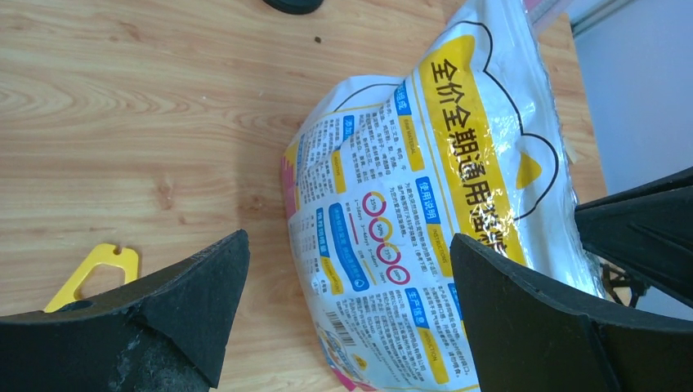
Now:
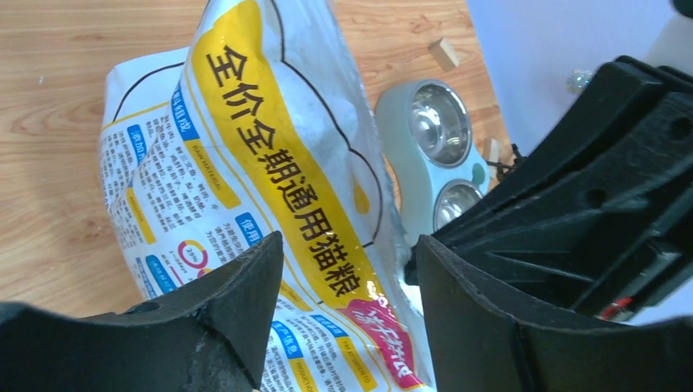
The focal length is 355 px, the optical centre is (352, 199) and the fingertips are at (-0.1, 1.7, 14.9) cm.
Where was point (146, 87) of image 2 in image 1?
[366, 93]
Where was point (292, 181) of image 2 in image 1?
[469, 157]
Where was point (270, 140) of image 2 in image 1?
[465, 120]
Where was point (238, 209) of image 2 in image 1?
[420, 172]
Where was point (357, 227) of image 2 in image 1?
[512, 200]
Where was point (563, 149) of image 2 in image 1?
out of view
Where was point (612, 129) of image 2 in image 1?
out of view
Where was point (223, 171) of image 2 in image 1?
[421, 140]
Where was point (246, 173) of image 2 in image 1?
[437, 144]
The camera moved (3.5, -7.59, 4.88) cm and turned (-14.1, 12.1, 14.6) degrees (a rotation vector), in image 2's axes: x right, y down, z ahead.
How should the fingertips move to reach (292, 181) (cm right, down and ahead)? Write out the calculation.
In image 1: (469, 157)
Lens distortion: small
With the camera's turn undone = (469, 157) rotated by (14.1, -12.1, -14.6) degrees = (370, 48)
Parallax in y = 48 - 181 = -133 px
Pixels from centre = 48 - 199 = -151 px
Depth = (focal length * move down - pixels from centre * move ahead) / parallax = (355 * (-7.59) - (-151) * 4.88) / (-133) = (-2694.45 - (-736.88)) / (-133) = -1957.57 / (-133) = 14.7 cm
Right of the camera = (x - centre x) * depth / focal length = (292 - 352) * 14.7 / 355 = -2.5 cm
Down from the camera = (y - centre y) * depth / focal length = (181 - 199) * 14.7 / 355 = -0.7 cm
Offset = (right, down, depth) - fingertips = (-2.5, -0.7, 14.7) - (-0.1, 1.7, 14.9) = (-2.4, -2.4, -0.2) cm
Is that point where the fingertips would close? no
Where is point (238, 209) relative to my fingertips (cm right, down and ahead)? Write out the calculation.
In image 1: (420, 172)
Lens distortion: small
With the camera's turn undone = (420, 172) rotated by (14.1, -12.1, -14.6) degrees = (325, 75)
Parallax in y = 75 - 209 = -134 px
Pixels from centre = 75 - 199 = -124 px
Depth = (focal length * move down - pixels from centre * move ahead) / parallax = (355 * (-7.59) - (-124) * 4.88) / (-134) = (-2694.45 - (-605.12)) / (-134) = -2089.33 / (-134) = 15.6 cm
Right of the camera = (x - centre x) * depth / focal length = (238 - 352) * 15.6 / 355 = -5.0 cm
Down from the camera = (y - centre y) * depth / focal length = (209 - 199) * 15.6 / 355 = 0.4 cm
Offset = (right, down, depth) - fingertips = (-5.0, 0.4, 15.6) - (-0.1, 1.7, 14.9) = (-4.9, -1.3, 0.7) cm
Is that point where the fingertips would close? maybe
